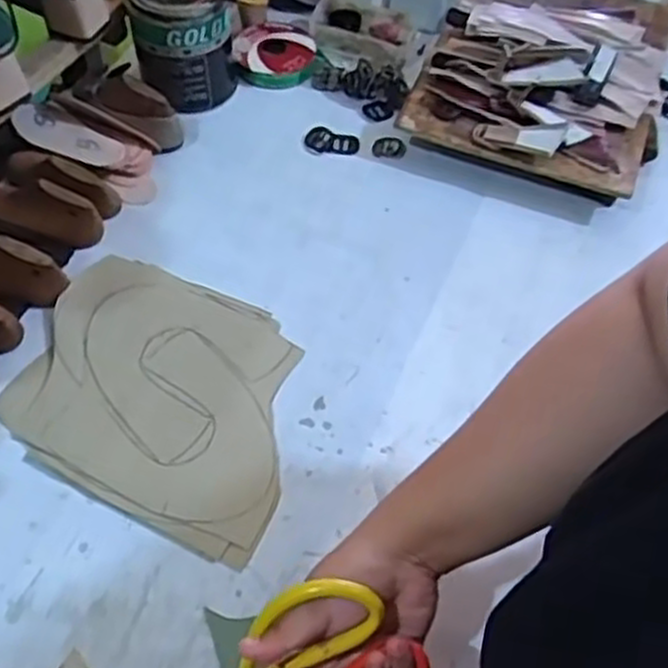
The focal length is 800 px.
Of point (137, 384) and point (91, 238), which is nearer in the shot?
point (137, 384)

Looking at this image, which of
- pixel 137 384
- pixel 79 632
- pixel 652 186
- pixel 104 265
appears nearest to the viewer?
pixel 79 632

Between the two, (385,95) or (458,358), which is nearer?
(458,358)

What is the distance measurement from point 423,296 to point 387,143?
8.28 inches

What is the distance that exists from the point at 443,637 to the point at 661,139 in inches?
24.46

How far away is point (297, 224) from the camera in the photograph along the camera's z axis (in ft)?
2.731

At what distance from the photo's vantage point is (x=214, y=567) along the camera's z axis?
24.75 inches

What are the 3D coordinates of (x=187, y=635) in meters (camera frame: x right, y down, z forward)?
(-0.110, 0.226, 0.601)

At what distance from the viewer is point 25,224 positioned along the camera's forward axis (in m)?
0.778

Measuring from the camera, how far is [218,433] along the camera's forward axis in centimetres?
68.3

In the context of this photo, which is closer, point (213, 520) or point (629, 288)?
point (629, 288)

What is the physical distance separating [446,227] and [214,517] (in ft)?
1.270

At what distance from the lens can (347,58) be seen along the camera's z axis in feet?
3.127

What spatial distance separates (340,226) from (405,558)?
416mm

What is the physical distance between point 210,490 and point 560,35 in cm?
64.5

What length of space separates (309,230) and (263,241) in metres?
0.050

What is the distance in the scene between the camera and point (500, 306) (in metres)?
0.784

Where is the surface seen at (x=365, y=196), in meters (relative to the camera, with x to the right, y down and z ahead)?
(0.034, -0.148, 0.852)

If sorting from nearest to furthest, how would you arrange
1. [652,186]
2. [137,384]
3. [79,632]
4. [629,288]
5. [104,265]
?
[629,288] → [79,632] → [137,384] → [104,265] → [652,186]

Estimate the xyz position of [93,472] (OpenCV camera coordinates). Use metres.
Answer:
(-0.199, 0.114, 0.662)

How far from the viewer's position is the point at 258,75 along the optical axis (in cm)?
94.0

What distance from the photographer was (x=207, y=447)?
0.676 m

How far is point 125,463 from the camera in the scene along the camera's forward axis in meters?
0.664
